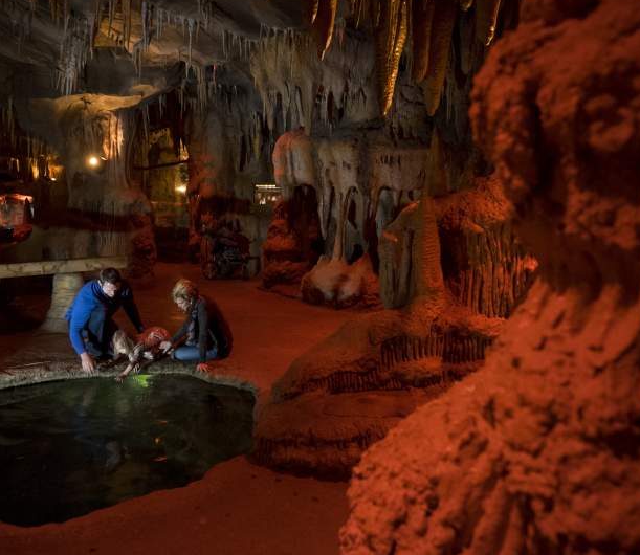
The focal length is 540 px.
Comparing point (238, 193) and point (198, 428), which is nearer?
point (198, 428)

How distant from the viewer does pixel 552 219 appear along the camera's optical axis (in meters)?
1.41

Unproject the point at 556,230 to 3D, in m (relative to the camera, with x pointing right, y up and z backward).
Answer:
(0.61, 0.12, -1.41)

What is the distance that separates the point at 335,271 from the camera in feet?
35.4

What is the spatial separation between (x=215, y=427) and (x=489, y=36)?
14.8 ft

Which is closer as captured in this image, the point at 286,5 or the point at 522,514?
the point at 522,514

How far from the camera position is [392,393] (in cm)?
452

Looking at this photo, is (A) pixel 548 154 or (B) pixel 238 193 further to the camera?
(B) pixel 238 193

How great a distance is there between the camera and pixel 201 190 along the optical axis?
15.9 metres

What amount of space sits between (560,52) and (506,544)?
1.24m

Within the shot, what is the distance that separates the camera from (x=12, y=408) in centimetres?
536

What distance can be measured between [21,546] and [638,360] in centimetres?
330

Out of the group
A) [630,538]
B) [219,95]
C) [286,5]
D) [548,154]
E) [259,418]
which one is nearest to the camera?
[630,538]

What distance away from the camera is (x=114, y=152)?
13.5 meters

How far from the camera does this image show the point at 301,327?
27.9 ft

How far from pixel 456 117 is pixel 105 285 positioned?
705 cm

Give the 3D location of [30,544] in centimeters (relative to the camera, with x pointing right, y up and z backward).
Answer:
(-165, -152, -307)

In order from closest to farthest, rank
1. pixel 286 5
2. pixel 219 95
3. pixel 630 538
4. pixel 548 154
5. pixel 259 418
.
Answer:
1. pixel 630 538
2. pixel 548 154
3. pixel 259 418
4. pixel 286 5
5. pixel 219 95

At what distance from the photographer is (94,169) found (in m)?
13.4

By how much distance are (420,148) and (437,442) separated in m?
8.76

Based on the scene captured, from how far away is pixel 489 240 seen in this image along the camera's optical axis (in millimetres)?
4322

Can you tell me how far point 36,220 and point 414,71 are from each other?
11764mm

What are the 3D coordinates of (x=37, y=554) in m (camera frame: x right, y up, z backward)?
(-1.56, -1.53, -2.98)
